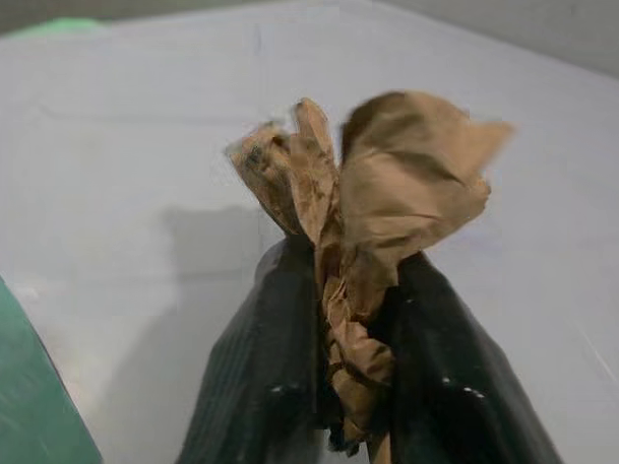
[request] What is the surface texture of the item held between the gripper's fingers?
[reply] It is wrinkled and creased all over.
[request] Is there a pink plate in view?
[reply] No, there is no pink plate in view.
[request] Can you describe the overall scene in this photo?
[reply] A dark gripper pinches a twisted, crumpled piece of brown paper above a pale, whitish surface. A green area shows at the lower left edge, and a soft shadow falls on the pale surface.
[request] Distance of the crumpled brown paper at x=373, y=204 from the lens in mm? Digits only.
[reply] 72
